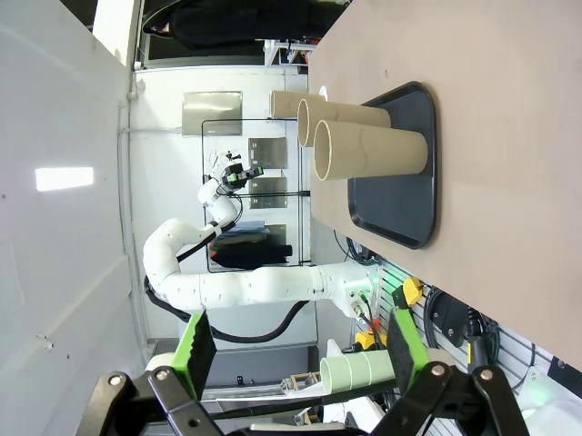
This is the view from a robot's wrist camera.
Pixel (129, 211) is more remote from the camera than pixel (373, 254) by 3.0 metres.
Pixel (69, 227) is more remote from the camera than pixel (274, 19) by 0.4 metres.
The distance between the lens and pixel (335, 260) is 3.5 metres.
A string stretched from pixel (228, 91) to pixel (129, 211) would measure 2.0 metres.
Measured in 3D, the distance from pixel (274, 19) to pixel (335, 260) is 2.4 metres.
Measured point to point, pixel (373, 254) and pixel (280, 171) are 3.4 metres apart.
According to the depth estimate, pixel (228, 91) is 4.1 metres from the camera.
